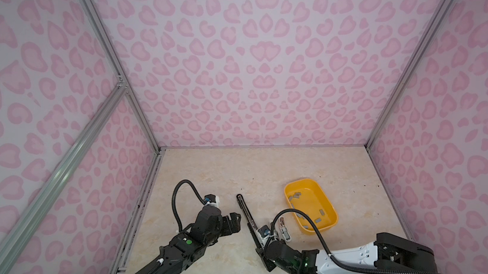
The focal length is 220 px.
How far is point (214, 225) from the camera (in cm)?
64.5
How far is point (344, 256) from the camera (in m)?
0.538
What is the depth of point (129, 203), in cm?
101.8
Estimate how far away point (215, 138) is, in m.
1.225
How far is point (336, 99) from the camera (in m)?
1.061
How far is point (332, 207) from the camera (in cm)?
91.8
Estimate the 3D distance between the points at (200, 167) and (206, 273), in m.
0.527
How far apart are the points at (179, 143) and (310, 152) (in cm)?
73.0
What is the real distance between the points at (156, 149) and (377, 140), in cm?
122.1
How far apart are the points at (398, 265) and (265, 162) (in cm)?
78.8
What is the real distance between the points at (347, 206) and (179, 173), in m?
0.819
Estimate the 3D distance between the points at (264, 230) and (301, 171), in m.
0.487
